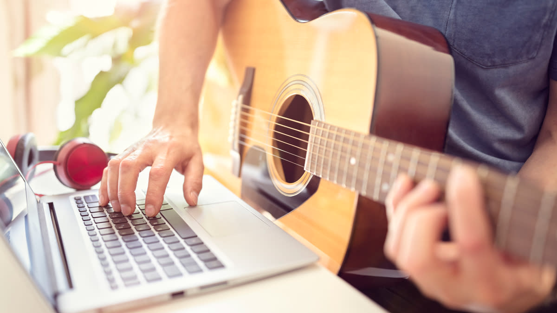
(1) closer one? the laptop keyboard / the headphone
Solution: The laptop keyboard
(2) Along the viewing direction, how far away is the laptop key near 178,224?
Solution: 53.3cm
